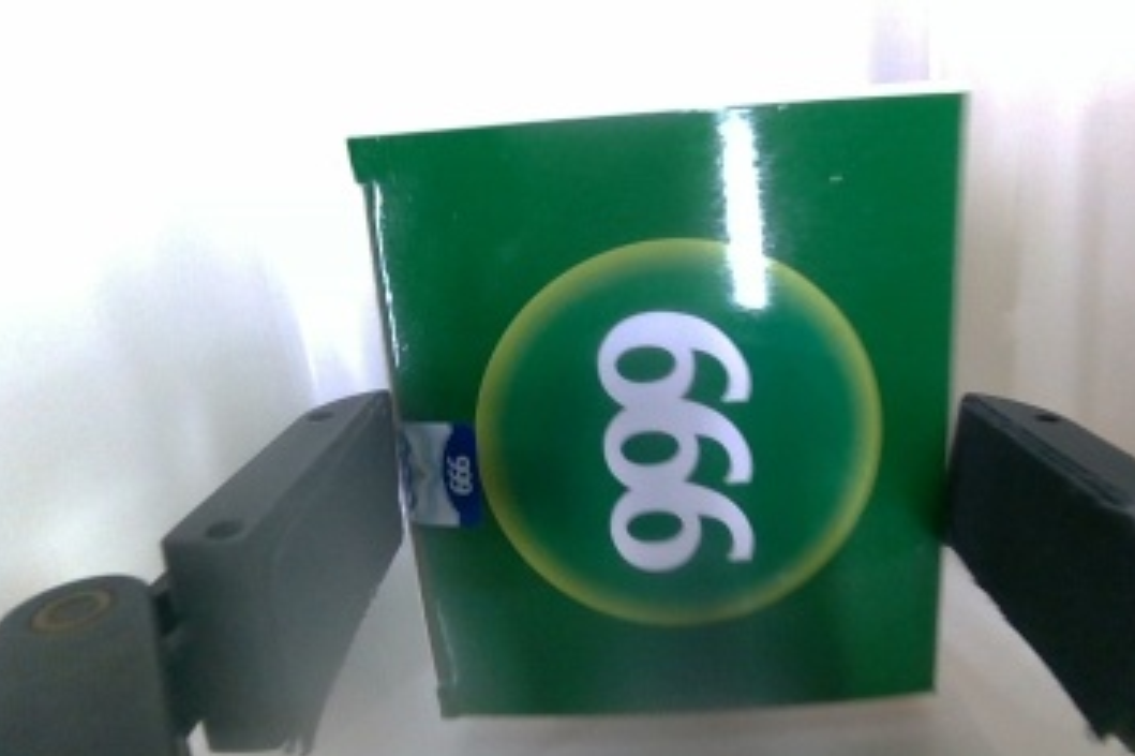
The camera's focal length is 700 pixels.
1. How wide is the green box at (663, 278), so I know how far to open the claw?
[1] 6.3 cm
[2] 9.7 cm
1
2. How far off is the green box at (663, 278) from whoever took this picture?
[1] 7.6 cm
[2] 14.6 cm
1
